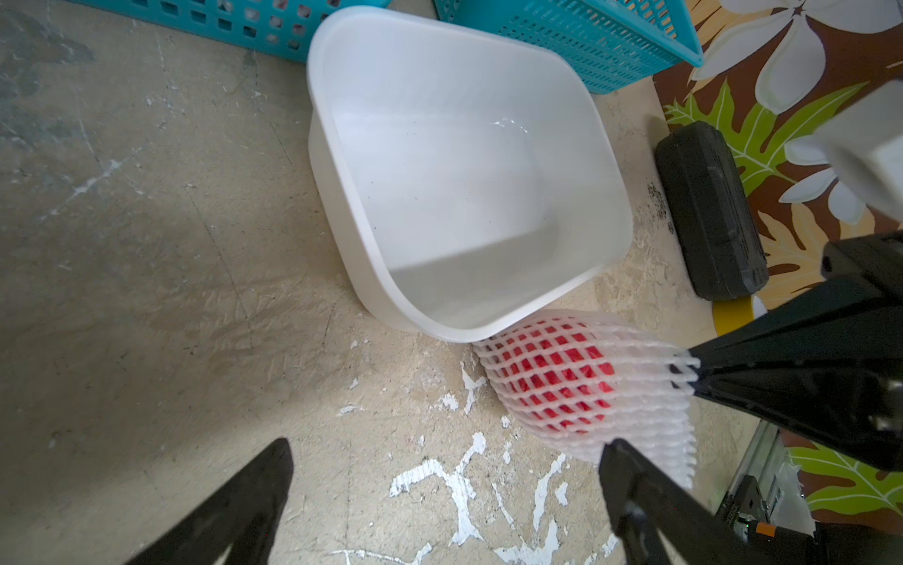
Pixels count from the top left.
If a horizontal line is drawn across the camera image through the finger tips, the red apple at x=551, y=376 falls above it.
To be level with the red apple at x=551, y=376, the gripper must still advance 7.4 cm.
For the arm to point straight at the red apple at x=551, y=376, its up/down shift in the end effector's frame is 3.9 cm down.
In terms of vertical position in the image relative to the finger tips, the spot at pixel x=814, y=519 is further down.
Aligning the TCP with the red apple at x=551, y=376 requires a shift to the right.
